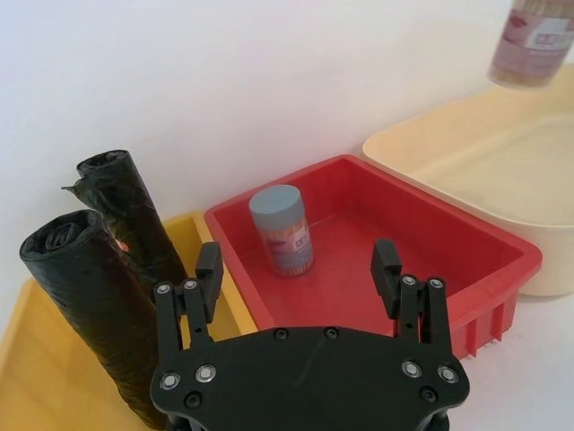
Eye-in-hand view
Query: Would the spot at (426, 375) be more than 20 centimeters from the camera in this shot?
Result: nope
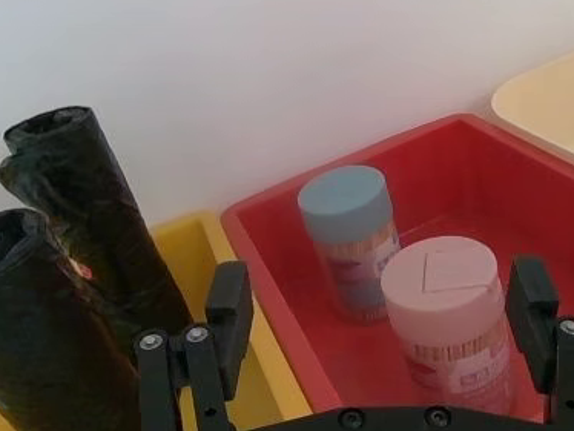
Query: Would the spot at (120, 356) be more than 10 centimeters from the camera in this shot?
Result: yep
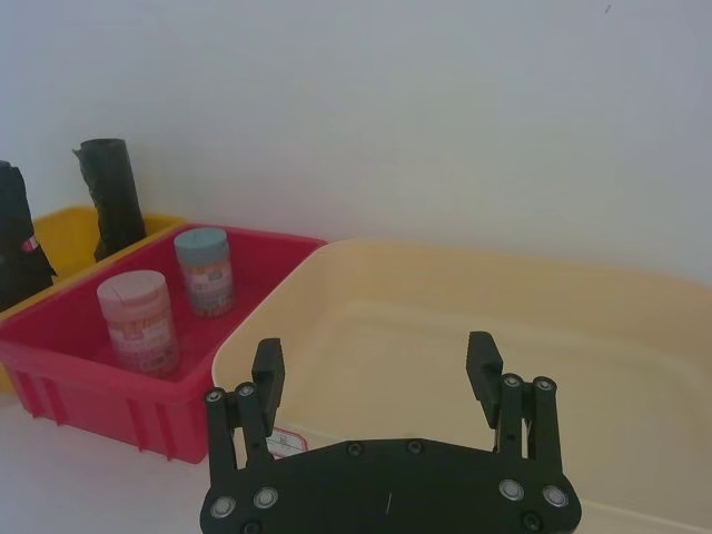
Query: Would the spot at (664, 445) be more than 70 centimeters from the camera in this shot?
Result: nope
